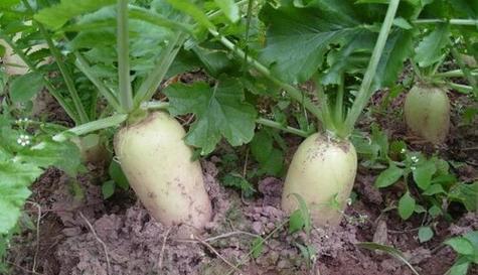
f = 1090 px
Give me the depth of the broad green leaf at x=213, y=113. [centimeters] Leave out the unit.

115.5

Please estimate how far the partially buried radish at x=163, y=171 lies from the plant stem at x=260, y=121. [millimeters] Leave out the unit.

129

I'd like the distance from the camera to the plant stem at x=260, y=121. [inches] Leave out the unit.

47.0

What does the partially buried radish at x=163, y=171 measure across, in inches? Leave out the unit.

2.8

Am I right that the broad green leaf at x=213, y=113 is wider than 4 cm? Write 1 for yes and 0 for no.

1

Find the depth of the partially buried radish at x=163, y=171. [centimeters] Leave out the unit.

113.6

